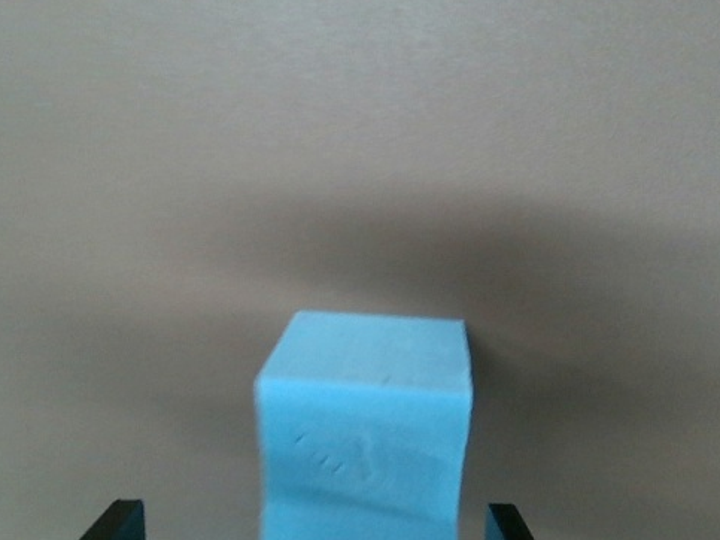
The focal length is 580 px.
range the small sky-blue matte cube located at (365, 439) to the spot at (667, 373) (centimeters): 12
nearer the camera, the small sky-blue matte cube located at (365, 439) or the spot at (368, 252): small sky-blue matte cube located at (365, 439)
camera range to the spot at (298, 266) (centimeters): 21
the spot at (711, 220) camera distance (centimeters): 19
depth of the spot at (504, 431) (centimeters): 22
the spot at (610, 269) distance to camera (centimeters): 19
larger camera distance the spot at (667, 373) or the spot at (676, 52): spot at (667, 373)
